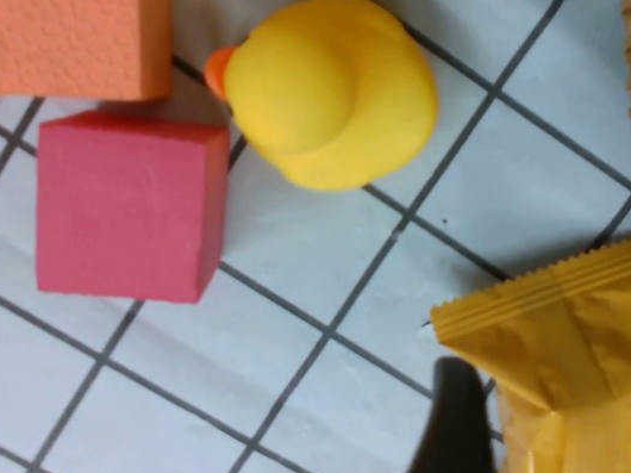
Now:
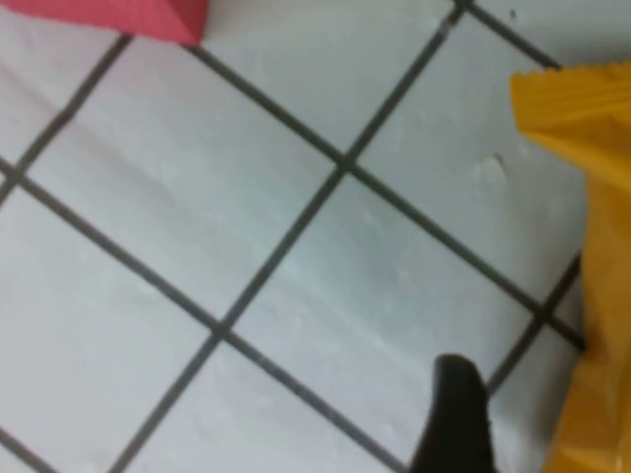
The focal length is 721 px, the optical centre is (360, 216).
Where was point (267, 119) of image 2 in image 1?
[272, 307]
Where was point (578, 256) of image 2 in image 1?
[488, 381]
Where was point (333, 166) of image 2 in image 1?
[321, 334]
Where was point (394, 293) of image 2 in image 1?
[366, 413]
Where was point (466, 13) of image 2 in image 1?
[410, 223]
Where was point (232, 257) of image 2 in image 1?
[256, 399]
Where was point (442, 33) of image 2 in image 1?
[393, 238]
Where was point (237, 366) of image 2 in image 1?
[265, 465]
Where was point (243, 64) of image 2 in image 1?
[252, 271]
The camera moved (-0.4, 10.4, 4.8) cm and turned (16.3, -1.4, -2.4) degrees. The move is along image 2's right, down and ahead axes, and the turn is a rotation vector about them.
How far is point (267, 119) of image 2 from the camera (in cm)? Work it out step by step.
Match in image 1: (272, 307)
Lens distortion: small
With the camera's turn undone = (272, 307) rotated by (-16.3, 1.4, 2.4) degrees = (275, 525)
Parallax in y = 525 - 119 = 406 px
Pixels from centre = 525 - 216 = 309 px
Depth = (focal length · move down - pixels from centre · move ahead) / parallax = (721 · 10.4 - 309 · 4.8) / 406 = (7498.4 - 1483.2) / 406 = 6015.2 / 406 = 14.8 cm
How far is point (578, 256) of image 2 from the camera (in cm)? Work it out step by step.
Match in image 1: (488, 381)
Lens distortion: small
With the camera's turn undone = (488, 381) rotated by (-16.3, 1.4, 2.4) degrees = (510, 627)
Parallax in y = 627 - 256 = 371 px
Pixels from centre = 627 - 216 = 411 px
Depth = (focal length · move down - pixels from centre · move ahead) / parallax = (721 · 10.4 - 411 · 4.8) / 371 = (7498.4 - 1972.8) / 371 = 5525.6 / 371 = 14.9 cm
